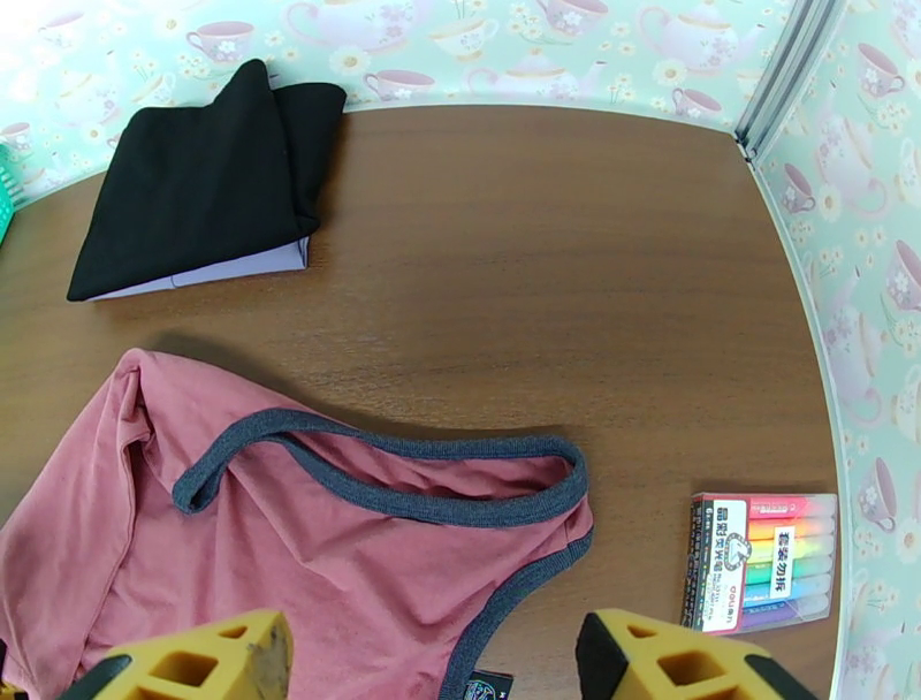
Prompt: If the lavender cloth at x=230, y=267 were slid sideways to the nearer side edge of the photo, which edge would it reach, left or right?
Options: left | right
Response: left

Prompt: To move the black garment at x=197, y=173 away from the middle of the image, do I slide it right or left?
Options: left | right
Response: left

